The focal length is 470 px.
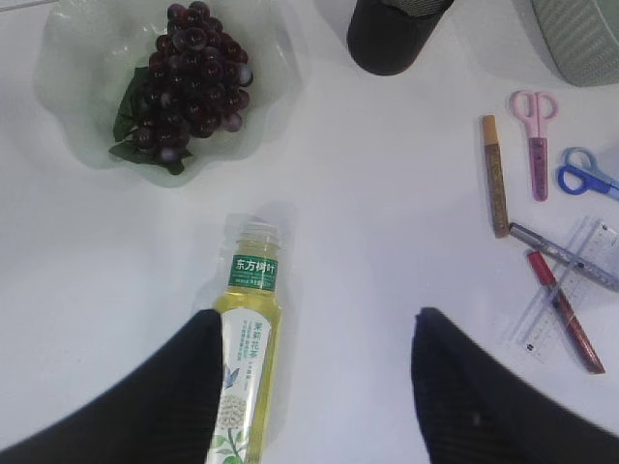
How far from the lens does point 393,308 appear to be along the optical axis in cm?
46.1

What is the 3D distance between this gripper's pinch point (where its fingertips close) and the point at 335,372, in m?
0.343

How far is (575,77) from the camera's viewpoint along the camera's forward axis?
0.518 meters

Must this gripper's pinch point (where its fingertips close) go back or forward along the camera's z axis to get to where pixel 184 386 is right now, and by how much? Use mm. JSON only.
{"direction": "back", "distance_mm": 33}

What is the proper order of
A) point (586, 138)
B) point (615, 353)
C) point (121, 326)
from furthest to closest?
point (586, 138) > point (615, 353) > point (121, 326)

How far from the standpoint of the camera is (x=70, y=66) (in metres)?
0.433

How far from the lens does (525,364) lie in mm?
464

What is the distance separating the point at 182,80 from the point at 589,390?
47.8cm

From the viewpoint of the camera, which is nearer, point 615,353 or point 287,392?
point 287,392

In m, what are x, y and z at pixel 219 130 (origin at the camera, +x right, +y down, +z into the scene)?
(-0.086, -0.080, 0.449)

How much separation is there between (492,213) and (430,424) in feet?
1.374

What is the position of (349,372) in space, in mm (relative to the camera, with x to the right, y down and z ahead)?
(37, 146, 445)

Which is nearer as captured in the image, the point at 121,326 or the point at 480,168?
the point at 121,326

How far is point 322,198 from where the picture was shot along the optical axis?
1.557ft

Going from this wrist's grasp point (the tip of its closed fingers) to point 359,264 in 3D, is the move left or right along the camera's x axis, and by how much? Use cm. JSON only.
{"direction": "right", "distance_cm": 4.6}

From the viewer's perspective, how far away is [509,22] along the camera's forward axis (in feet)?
1.770

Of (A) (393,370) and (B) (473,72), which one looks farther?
(B) (473,72)

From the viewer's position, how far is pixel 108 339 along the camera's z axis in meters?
0.428

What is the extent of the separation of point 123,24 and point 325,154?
233mm

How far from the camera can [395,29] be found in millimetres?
432

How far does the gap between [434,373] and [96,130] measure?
41.6 centimetres

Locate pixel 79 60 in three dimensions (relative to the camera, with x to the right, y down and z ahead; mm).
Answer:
(-212, -144, 443)

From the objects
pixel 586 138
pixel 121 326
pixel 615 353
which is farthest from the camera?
pixel 586 138

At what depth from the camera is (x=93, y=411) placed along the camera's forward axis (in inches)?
2.94

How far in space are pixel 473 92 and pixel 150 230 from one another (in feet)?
1.197

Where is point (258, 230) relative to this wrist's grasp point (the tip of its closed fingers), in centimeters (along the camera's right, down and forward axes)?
(-4.7, -1.9, 29.3)

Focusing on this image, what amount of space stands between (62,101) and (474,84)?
16.09 inches
